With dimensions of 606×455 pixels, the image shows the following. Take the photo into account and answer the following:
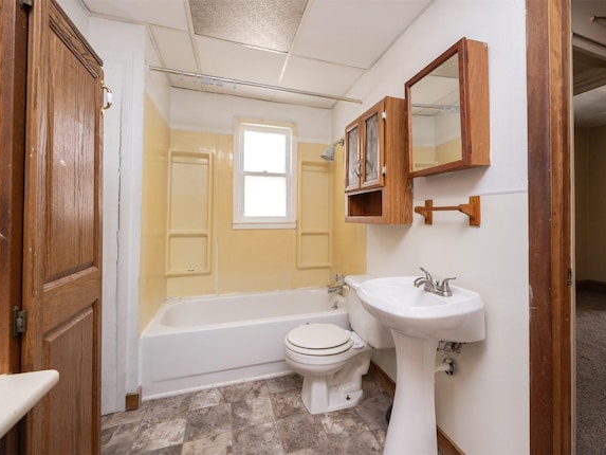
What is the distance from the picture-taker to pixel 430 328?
3.22ft

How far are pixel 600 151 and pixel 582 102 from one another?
1.31 metres

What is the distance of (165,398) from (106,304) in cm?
75

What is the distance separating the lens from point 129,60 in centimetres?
168

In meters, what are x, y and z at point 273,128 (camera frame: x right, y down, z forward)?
(-0.31, -1.05, 2.77)

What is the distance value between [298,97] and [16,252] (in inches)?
97.6

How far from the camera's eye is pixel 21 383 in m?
0.57

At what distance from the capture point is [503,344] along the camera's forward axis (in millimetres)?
1006

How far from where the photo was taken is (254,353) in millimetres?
1929

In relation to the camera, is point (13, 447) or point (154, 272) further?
point (154, 272)

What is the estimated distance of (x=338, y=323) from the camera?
6.89 ft

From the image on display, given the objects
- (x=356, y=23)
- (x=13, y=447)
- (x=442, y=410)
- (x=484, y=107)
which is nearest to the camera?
(x=13, y=447)

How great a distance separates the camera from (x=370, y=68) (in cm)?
203

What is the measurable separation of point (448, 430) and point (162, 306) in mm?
2222

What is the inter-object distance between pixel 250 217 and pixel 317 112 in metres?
1.37

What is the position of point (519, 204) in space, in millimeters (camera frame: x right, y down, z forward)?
(814, -85, 943)

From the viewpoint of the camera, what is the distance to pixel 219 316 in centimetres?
251

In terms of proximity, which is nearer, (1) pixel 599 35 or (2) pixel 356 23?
(1) pixel 599 35

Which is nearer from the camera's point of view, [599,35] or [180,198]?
[599,35]

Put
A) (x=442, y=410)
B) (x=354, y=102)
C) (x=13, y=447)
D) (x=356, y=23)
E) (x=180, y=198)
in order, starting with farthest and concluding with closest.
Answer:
(x=180, y=198) > (x=354, y=102) > (x=356, y=23) > (x=442, y=410) > (x=13, y=447)

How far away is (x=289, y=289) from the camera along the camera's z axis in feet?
9.13

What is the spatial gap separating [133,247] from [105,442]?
1.06 m

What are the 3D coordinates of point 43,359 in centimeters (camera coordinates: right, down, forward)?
(-68, 34, 70)
